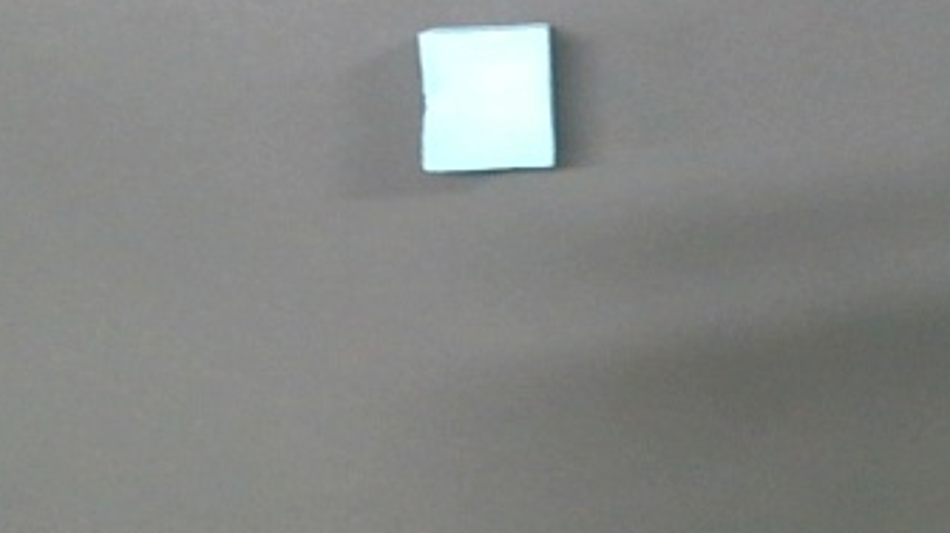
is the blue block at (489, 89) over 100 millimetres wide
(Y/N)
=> N.
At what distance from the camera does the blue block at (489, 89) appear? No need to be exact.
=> Somewhere near 19 inches.
